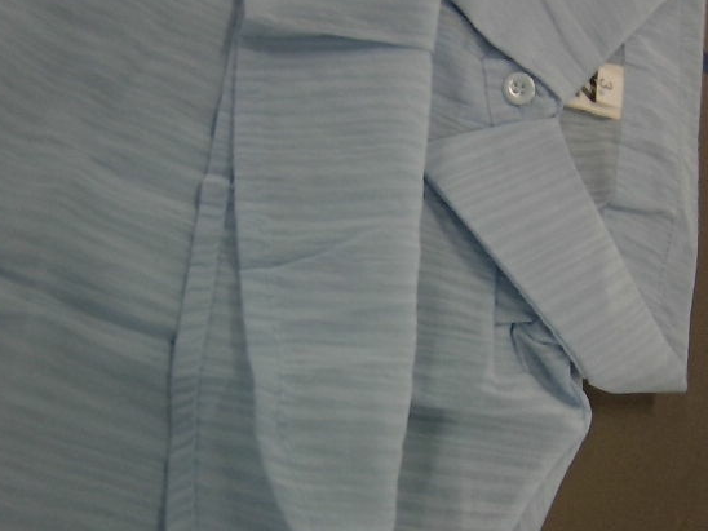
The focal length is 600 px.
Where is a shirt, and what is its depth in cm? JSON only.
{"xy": [270, 287], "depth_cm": 17.2}
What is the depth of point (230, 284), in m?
0.17
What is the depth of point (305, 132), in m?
0.19
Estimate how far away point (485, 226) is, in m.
0.20
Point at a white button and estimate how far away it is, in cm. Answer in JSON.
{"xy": [520, 87], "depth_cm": 22.1}
